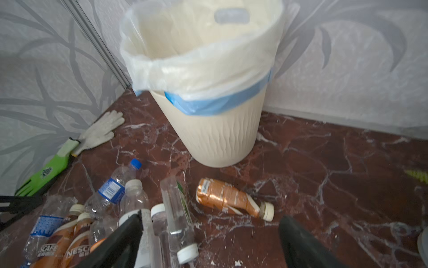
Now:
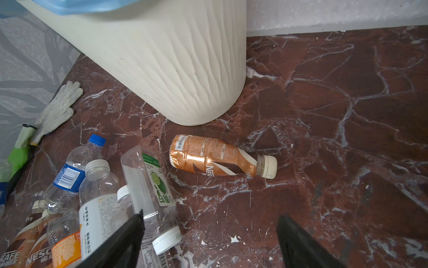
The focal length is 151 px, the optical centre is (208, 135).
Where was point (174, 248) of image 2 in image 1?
[188, 264]
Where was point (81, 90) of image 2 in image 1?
[123, 119]
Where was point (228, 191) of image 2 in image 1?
[235, 223]
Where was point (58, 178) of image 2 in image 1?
[103, 188]
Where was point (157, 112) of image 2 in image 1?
[185, 151]
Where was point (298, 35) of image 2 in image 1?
[294, 117]
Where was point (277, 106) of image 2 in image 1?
[277, 165]
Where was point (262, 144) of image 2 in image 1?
[264, 191]
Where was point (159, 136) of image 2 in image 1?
[185, 170]
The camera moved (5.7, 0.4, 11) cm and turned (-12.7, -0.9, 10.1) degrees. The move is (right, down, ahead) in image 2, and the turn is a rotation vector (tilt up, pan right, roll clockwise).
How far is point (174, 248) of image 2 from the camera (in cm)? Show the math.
In image 1: (188, 264)
Lens distortion: small, but non-square pixels can throw off triangulation
Depth ≈ 24.7 cm
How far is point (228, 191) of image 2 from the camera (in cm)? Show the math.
In image 1: (235, 223)
Lens distortion: small, but non-square pixels can throw off triangulation
Depth ≈ 25.3 cm
